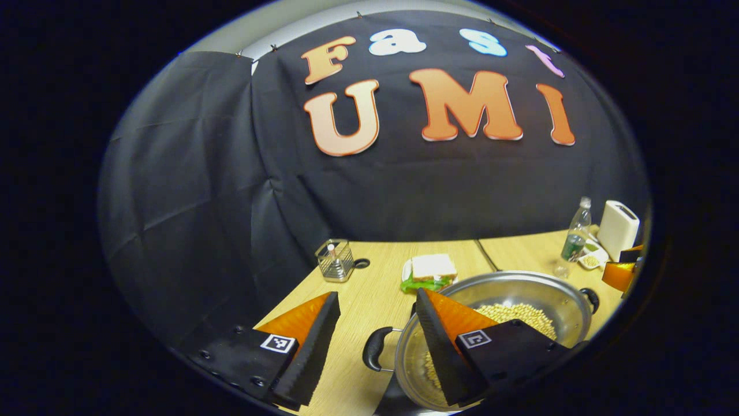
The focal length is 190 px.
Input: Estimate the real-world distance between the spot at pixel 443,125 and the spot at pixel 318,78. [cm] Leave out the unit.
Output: 50.7
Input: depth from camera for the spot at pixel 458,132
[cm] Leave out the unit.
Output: 47.1
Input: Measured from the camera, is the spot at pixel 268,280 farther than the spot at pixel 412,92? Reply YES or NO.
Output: YES
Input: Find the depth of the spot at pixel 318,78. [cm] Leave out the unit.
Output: 52.2
